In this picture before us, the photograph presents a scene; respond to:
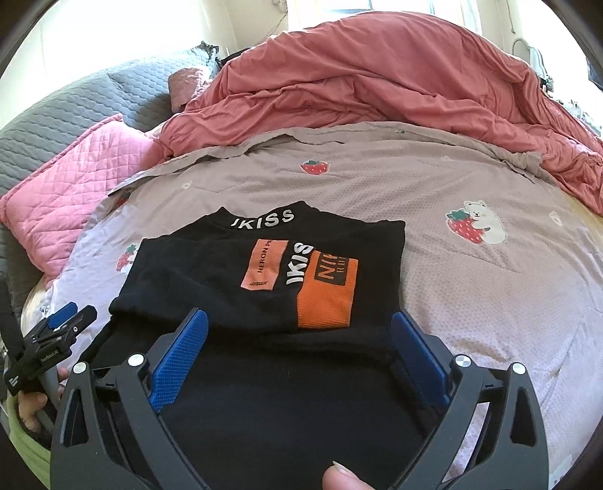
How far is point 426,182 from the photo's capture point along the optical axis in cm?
33.7

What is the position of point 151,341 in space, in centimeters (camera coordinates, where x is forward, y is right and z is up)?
(20.8, -16.8, -10.6)

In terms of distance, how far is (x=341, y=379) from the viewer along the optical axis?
0.538 feet

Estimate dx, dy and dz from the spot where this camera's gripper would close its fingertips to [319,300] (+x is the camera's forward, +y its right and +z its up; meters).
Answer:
(0.083, 0.018, -0.012)

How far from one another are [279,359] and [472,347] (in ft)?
0.587

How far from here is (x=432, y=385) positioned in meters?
0.065

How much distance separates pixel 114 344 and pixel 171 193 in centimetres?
38.8

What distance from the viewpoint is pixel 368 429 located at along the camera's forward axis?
4.86 inches

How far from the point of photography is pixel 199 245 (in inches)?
11.86

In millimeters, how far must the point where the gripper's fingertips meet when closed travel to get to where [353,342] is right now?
77

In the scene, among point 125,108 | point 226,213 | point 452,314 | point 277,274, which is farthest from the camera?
point 125,108

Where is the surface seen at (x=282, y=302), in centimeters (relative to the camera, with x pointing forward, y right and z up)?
(21.3, -1.5, -5.1)

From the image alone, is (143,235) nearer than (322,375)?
No

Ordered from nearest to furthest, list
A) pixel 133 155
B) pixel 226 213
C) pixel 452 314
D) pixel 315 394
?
1. pixel 315 394
2. pixel 452 314
3. pixel 226 213
4. pixel 133 155

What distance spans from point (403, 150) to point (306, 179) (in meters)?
0.218

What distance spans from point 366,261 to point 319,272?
5.3 cm

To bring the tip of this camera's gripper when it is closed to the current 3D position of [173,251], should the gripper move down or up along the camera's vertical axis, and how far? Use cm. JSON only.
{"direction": "up", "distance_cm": 3.2}

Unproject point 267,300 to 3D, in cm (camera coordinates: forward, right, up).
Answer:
(22.4, -3.2, -5.2)

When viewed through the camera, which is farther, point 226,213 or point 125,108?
point 125,108

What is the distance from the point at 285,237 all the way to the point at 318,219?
2.02 inches

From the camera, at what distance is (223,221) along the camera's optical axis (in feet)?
1.122

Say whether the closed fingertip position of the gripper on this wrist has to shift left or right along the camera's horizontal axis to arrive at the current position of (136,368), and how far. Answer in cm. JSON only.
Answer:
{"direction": "left", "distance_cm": 5.9}

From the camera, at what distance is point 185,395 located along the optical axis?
0.531ft

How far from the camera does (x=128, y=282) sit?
0.937 ft

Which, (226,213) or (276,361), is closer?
(276,361)

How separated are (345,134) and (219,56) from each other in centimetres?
176.7

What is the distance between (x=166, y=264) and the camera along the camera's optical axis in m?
0.271
